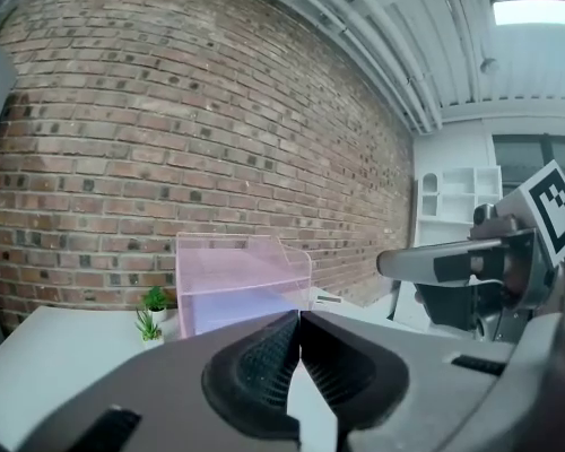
**Of the spot at [367, 287] and the spot at [292, 147], which has the smaller depth?**
The spot at [292, 147].

**Of the spot at [373, 81] and the spot at [227, 210], which has the smaller depth?**
The spot at [227, 210].

**Of the spot at [337, 83] and the spot at [200, 138], which has the smaller depth?**
The spot at [200, 138].

**Estimate how far from the lens the spot at [243, 207] is.**
~0.667 meters.

**What distance separates the spot at [227, 210] from the spot at [337, 83]?**
~1.128 meters.

**How distant is the spot at [200, 138] from the spot at [292, 147]?**
~0.411 meters.

